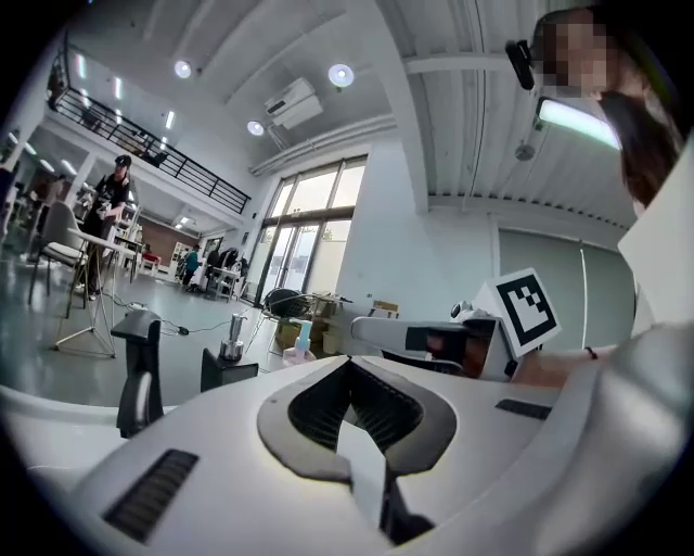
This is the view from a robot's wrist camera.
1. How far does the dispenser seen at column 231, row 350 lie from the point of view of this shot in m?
0.18 metres
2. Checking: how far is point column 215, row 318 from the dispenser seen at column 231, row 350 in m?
2.59 metres
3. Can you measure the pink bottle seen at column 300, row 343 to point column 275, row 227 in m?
4.81 metres
